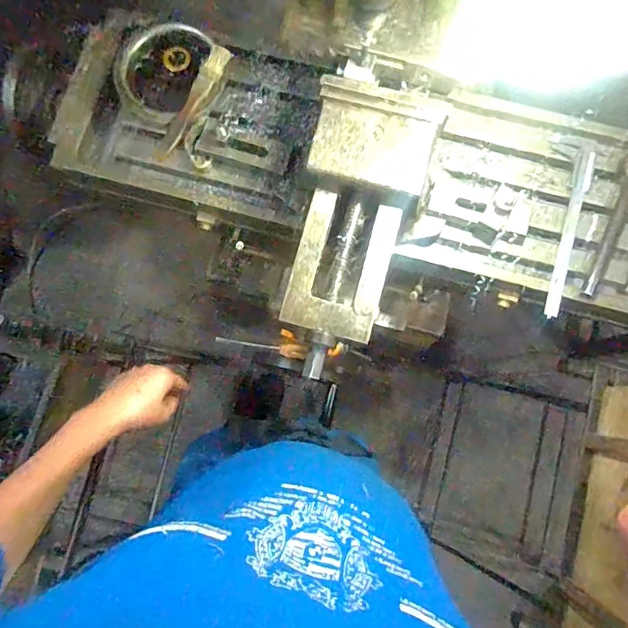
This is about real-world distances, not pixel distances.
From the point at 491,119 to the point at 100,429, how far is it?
0.61m

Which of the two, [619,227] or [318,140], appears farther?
[619,227]

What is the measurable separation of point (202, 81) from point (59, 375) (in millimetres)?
562

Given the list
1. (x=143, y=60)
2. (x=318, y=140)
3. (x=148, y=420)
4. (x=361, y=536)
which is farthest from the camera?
(x=143, y=60)

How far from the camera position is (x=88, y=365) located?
878mm

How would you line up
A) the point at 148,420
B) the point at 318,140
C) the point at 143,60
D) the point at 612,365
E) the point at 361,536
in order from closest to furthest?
1. the point at 361,536
2. the point at 318,140
3. the point at 148,420
4. the point at 143,60
5. the point at 612,365

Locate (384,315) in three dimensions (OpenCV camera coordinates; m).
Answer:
(0.117, 0.003, 0.792)

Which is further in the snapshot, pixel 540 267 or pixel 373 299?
pixel 540 267

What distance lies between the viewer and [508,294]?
2.051 ft

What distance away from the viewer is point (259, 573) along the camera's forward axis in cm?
27.1

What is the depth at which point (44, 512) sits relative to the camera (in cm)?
43.9

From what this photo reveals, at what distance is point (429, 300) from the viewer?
0.81m

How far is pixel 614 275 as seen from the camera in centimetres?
60.4

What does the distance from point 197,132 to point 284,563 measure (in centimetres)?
50.8

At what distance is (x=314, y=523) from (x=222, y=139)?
1.429 ft

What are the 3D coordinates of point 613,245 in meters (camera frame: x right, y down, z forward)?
(0.365, -0.084, 0.583)

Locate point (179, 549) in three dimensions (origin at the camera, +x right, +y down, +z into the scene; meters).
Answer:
(-0.079, 0.139, 0.283)

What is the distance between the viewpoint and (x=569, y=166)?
0.60 m

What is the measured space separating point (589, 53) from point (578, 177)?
160 mm

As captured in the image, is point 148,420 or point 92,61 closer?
point 148,420

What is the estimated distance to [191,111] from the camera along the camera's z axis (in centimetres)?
57.6

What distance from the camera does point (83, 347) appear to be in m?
0.89

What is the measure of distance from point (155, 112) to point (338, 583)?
1.951 feet
